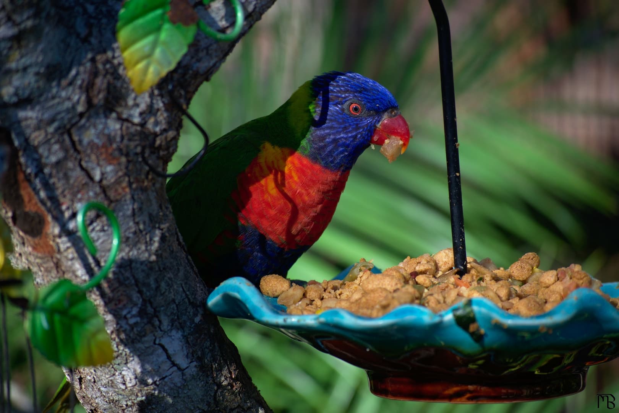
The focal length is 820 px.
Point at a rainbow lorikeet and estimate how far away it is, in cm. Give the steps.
Pixel: (281, 178)
Opposite edges: (192, 256), (383, 86)
Size in the image = sqrt((383 - 192)^2 + (256 - 86)^2) = 256 px
Physical size ≈ 13.5 cm
Depth = focal length * physical size / size in the image = 820 * 13.5 / 256 = 43.2 cm
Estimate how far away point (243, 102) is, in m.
0.582
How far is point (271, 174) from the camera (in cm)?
42.3
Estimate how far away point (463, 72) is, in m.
0.564
